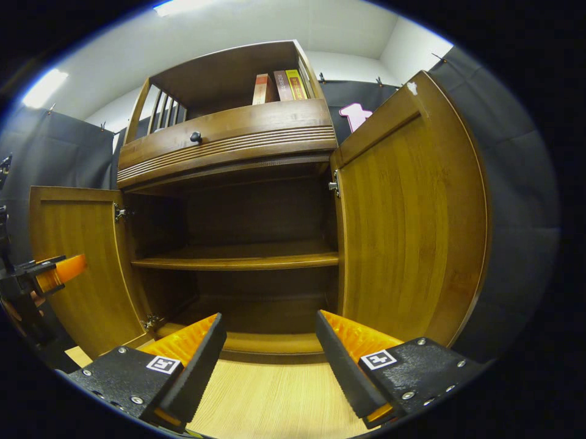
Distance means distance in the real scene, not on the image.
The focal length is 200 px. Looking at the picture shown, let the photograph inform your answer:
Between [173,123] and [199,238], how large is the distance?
0.642 metres

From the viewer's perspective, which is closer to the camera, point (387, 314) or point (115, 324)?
point (387, 314)

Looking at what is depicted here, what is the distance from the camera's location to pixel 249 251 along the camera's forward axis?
1.766 ft

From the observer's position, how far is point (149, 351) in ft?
0.211

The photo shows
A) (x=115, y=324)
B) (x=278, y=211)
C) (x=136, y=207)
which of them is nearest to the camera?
(x=115, y=324)

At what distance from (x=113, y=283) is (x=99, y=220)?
0.646ft

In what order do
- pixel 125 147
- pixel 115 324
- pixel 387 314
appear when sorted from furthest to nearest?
1. pixel 125 147
2. pixel 115 324
3. pixel 387 314

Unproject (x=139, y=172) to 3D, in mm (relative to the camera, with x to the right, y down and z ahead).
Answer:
(-373, -140, 360)

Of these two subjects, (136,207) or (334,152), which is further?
(136,207)

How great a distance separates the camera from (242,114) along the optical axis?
36.7 centimetres

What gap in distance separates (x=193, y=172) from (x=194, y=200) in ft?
1.437

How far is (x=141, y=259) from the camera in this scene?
1.457ft

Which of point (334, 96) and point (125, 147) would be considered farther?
point (334, 96)

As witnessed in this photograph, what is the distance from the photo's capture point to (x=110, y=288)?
1.003 feet

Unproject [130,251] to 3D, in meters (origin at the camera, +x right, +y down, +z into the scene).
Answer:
(-0.460, 0.103, 0.408)

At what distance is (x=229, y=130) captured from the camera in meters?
0.364

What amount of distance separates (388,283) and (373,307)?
0.065 m

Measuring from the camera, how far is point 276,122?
0.362 metres

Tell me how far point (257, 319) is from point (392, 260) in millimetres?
612

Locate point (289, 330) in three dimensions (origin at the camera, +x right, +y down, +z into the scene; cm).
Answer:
(0.3, 41.2, 54.8)

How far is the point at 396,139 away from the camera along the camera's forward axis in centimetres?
15.5

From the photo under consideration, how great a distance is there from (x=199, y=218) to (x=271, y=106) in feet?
1.978

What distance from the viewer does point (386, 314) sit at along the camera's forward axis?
196 mm
